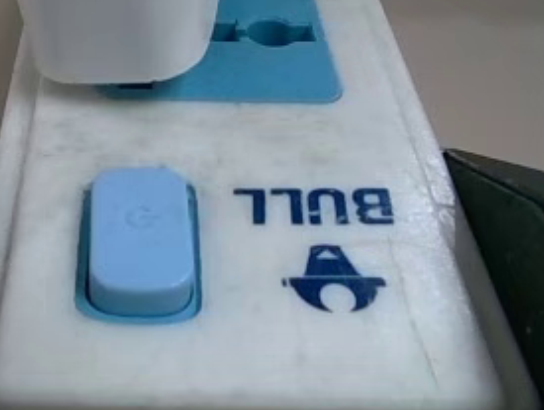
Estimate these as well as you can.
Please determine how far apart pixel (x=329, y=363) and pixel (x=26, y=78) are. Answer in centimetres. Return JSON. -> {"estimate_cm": 5.7}
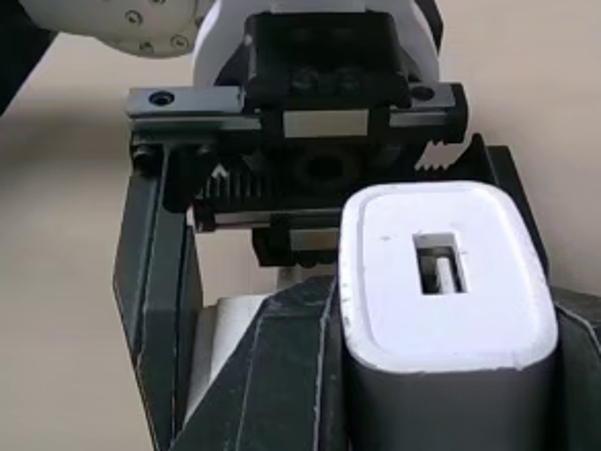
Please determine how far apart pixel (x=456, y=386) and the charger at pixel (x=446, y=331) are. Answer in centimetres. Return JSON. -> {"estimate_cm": 0.6}
